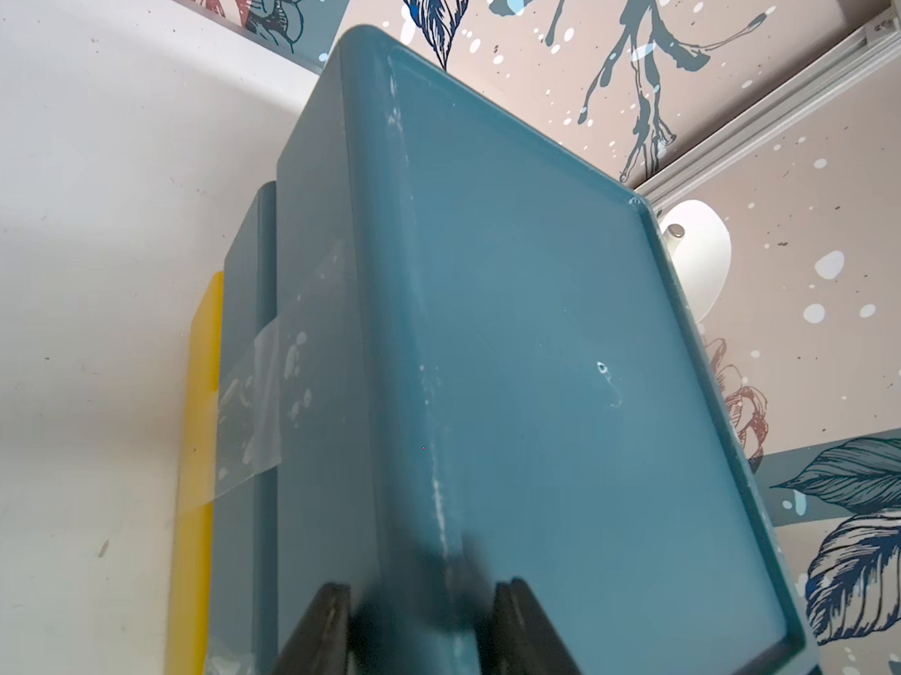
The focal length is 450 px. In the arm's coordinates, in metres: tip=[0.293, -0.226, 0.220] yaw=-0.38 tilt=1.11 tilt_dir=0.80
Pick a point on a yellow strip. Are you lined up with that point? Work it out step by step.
Yellow strip: at (183, 648)
Spot straight below the gripper: (424, 597)
Error right in the image ≈ -0.006 m
Error up in the image ≈ -0.017 m
Image right, in the arm's axes = (cos(yaw), sin(yaw)) = (cos(-0.38), sin(-0.38)) = (0.929, -0.371)
Image up, in the arm's axes = (-sin(yaw), cos(yaw)) = (0.371, 0.929)
Move = error right · image right + error up · image up = -0.006 · (0.929, -0.371) + (-0.017) · (0.371, 0.929) = (-0.012, -0.014) m
Goal = tip + move = (0.293, -0.226) + (-0.012, -0.014) = (0.281, -0.240) m
Length of the move = √((-0.012)² + (-0.014)²) = 0.018 m
Lined up (within 0.02 m)? 0.018 < 0.02, so yes
